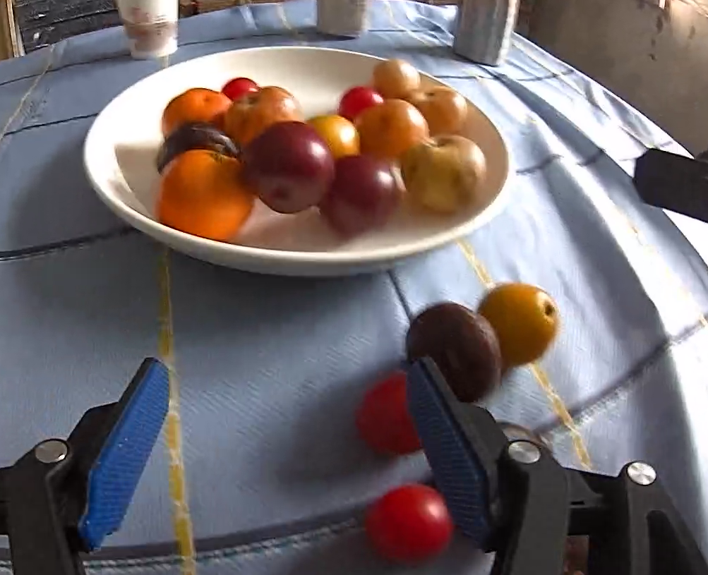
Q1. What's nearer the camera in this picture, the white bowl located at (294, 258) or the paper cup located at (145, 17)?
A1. the white bowl

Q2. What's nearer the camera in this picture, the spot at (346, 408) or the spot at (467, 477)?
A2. the spot at (467, 477)

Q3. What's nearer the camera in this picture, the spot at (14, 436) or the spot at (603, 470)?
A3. the spot at (14, 436)

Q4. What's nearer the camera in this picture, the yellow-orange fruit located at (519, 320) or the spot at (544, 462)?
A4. the spot at (544, 462)

